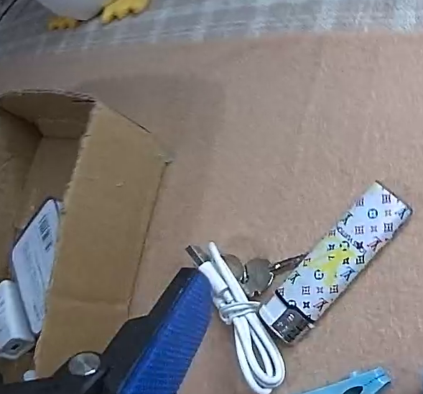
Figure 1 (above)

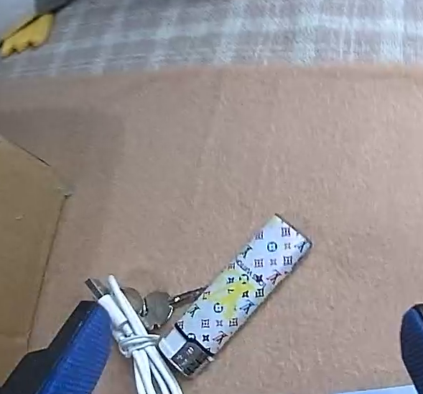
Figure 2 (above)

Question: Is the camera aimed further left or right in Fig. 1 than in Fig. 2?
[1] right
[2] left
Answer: [2]

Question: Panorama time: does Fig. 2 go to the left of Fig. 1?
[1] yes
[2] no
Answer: [2]

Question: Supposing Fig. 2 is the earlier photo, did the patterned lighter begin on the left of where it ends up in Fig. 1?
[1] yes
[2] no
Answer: [1]

